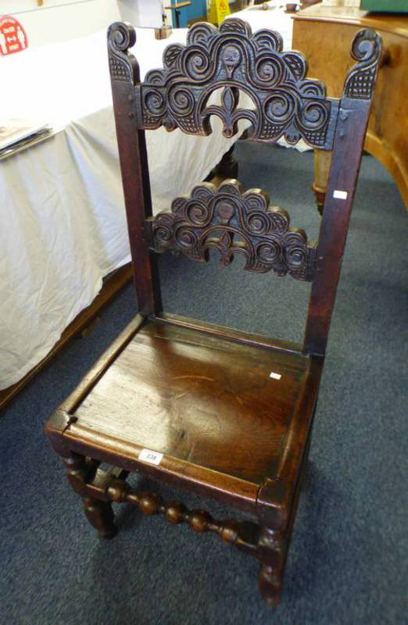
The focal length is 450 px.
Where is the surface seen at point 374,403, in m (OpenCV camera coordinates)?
(0.49, 0.26, 1.31)

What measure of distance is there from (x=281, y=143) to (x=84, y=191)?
1964 millimetres

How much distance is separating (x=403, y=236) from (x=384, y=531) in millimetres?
1400

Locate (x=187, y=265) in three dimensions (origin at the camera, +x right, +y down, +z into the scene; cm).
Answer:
(-7, -20, 193)

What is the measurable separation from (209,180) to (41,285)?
4.19ft

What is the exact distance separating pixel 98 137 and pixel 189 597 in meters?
1.23

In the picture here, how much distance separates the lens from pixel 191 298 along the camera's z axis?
174cm

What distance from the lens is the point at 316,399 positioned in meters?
0.86

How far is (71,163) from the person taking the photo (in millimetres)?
1299

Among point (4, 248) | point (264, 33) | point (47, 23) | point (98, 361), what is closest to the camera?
point (264, 33)

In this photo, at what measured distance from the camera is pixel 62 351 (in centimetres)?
152

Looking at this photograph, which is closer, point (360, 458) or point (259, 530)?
point (259, 530)

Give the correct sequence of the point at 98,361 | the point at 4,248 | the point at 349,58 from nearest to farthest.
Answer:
the point at 98,361
the point at 4,248
the point at 349,58

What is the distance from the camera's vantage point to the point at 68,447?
794 millimetres

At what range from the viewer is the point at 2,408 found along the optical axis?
1.31 meters

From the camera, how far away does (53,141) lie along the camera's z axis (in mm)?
1215

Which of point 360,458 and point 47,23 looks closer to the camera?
point 360,458

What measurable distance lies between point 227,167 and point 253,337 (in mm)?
1595

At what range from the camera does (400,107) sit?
42.4 inches

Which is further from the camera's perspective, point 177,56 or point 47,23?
point 47,23

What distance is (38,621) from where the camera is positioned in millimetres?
916

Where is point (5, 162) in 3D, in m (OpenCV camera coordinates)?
(-0.48, -0.36, 1.09)

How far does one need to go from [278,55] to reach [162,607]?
103 centimetres
